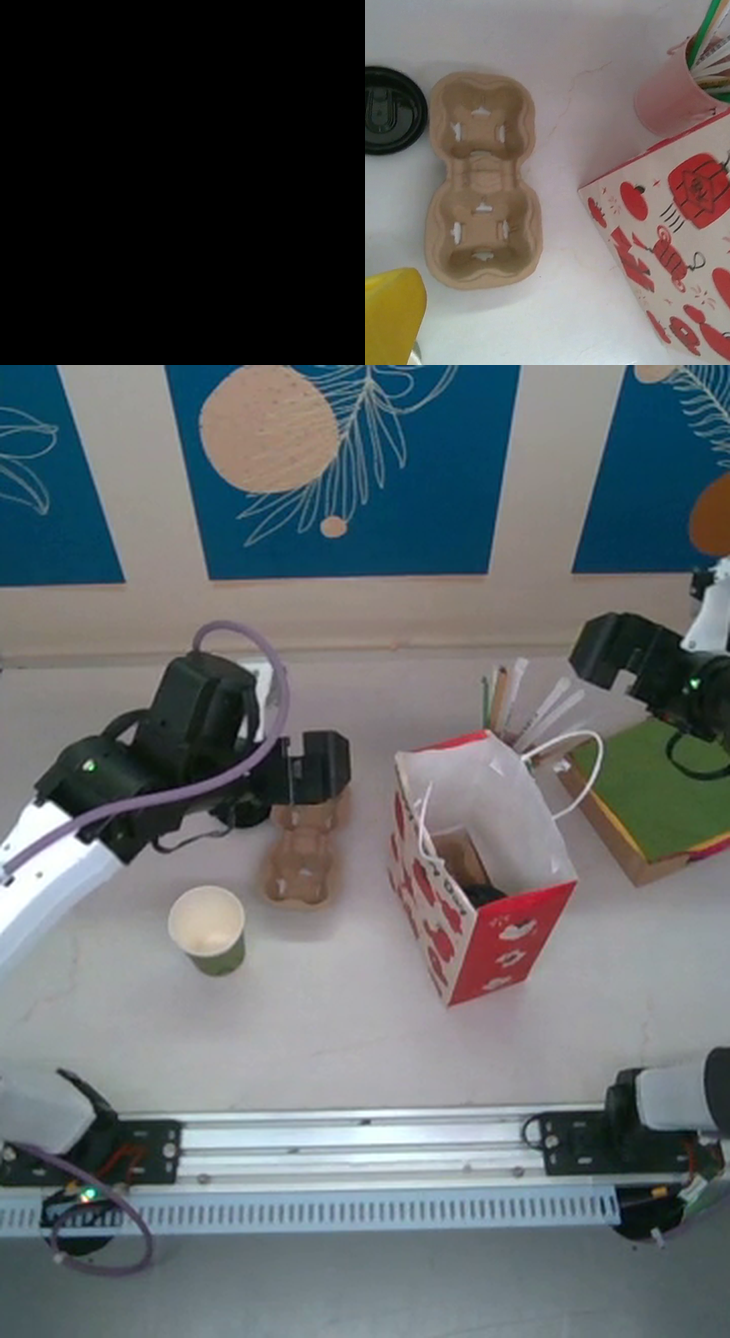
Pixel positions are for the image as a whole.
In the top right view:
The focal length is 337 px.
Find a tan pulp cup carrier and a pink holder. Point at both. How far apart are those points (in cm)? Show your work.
Tan pulp cup carrier: at (484, 180), depth ≈ 32.1 cm
Pink holder: at (671, 96), depth ≈ 39.8 cm
Difference across the image ≈ 22.0 cm
Depth difference = 39.8 − 32.1 = 7.7 cm
Total distance = √(difference across the image² + depth difference²) = √(22.0² + 7.7²) = 23.3 cm
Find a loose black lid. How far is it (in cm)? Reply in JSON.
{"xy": [374, 108], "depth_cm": 33.7}
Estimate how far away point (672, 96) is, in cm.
39.6
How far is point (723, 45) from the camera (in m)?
0.40
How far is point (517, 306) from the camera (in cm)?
34.4
